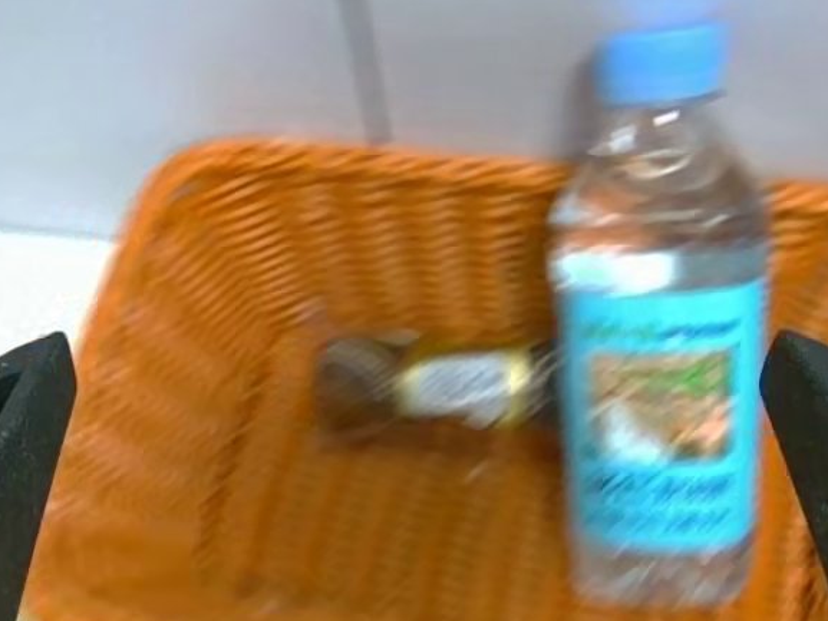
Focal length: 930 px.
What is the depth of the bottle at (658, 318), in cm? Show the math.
Real size ≈ 19.3 cm
Edge pixels: (658, 29), (658, 605)
Size in pixels = 605 − 29 = 576 px
Depth = focal length × real size ÷ size in pixels = 930 × 19.3 ÷ 576 = 31.2 cm
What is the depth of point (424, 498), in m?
0.37
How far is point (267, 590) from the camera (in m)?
0.36
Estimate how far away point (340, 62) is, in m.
0.33
